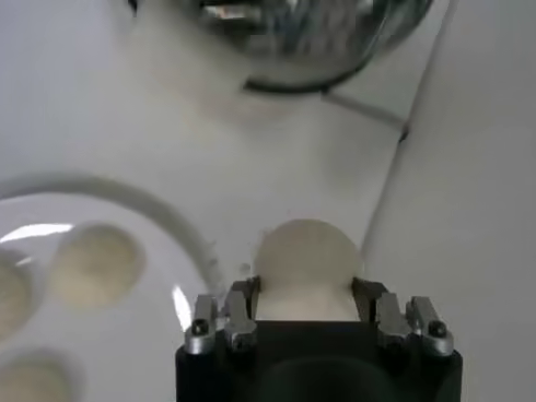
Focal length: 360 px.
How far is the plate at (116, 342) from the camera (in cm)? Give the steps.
True span: about 20.3 cm
Edge pixels: (71, 194), (71, 374)
Apparent span = 374 - 194 = 180 px
Distance = focal length * true span / apparent span = 360 * 20.3 / 180 = 40.6 cm
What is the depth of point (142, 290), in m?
0.424
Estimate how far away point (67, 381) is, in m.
0.397
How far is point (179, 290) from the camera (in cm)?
45.7
